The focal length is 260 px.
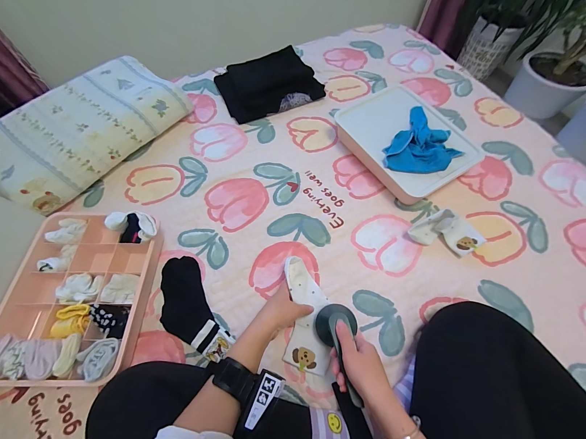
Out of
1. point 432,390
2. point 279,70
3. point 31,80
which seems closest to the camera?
point 432,390

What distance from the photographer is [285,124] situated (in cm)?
74.8

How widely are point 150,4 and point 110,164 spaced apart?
1.877m

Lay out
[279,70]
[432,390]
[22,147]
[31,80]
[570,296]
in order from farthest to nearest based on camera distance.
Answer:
[31,80] → [279,70] → [22,147] → [570,296] → [432,390]

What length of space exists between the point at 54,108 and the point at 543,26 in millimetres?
1819

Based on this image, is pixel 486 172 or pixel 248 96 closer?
pixel 486 172

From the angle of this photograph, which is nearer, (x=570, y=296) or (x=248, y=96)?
(x=570, y=296)

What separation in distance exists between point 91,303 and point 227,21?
2.562 metres

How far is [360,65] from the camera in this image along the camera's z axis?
86.4 cm

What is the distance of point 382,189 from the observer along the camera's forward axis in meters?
0.636

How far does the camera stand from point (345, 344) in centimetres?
39.6

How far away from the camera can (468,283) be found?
1.724 feet

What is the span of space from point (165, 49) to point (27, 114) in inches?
71.26

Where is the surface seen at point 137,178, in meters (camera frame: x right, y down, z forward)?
(-0.396, -0.106, 0.663)

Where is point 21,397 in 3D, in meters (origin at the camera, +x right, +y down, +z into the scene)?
(-0.451, 0.296, 0.432)

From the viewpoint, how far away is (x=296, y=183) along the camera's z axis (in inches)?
25.84

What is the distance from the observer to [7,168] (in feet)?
1.862

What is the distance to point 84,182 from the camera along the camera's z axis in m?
0.621

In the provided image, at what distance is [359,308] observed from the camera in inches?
20.06

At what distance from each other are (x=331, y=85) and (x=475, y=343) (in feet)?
2.494

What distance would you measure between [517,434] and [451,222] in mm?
350

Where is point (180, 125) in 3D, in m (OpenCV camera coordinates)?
(-0.320, -0.268, 0.743)

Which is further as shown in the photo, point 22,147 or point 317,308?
point 22,147
